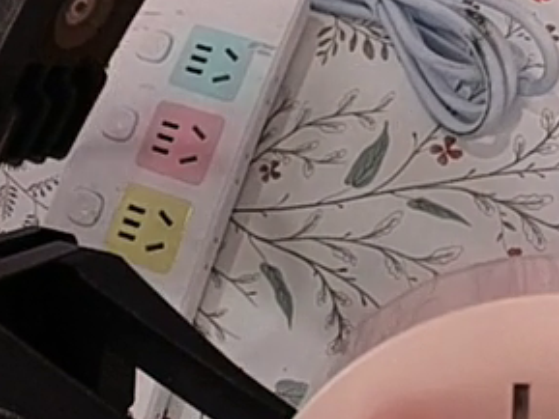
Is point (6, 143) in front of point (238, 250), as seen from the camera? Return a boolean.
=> True
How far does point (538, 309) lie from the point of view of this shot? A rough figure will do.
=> 8 cm
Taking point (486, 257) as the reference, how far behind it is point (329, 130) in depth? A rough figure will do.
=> 6 cm
